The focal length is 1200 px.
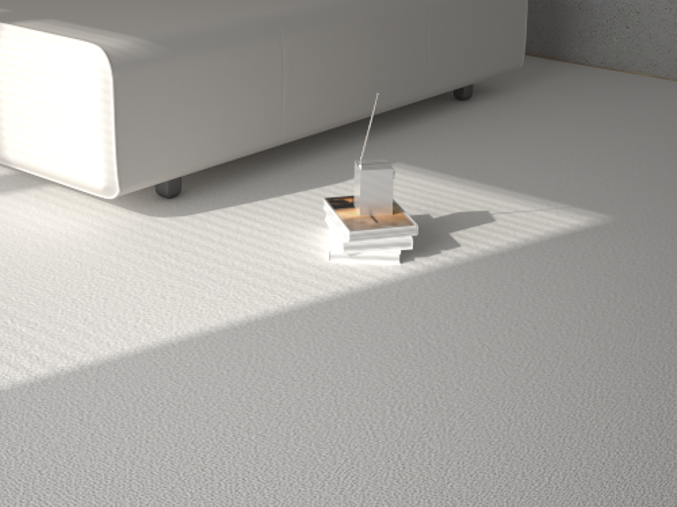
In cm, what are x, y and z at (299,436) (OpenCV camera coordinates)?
(-7, 35, 235)

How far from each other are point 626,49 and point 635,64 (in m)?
0.08

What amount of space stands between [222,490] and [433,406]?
1.63 ft

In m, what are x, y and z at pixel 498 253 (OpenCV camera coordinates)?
(0.43, 0.00, 3.22)

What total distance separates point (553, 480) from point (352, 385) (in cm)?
50

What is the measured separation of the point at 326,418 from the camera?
2410mm

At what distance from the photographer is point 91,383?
8.33 feet

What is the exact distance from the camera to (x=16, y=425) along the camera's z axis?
238 centimetres

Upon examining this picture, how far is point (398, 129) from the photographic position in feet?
14.2

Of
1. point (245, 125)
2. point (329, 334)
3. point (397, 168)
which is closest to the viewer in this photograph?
point (329, 334)

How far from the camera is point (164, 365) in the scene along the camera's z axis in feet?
8.57

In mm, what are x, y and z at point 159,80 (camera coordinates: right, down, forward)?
(-502, -484, 3324)

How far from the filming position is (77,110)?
3288 millimetres

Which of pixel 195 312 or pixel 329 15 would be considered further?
pixel 329 15

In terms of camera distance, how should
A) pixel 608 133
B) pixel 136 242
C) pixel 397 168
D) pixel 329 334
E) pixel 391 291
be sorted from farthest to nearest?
1. pixel 608 133
2. pixel 397 168
3. pixel 136 242
4. pixel 391 291
5. pixel 329 334

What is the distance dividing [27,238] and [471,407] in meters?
1.44

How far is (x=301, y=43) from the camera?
3.74 m

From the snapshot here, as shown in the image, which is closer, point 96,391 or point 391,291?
point 96,391

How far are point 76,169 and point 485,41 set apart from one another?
6.07 feet

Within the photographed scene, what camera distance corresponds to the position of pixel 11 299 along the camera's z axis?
2.93 metres

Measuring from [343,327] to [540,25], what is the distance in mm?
3045

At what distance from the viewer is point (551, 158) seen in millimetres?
4006
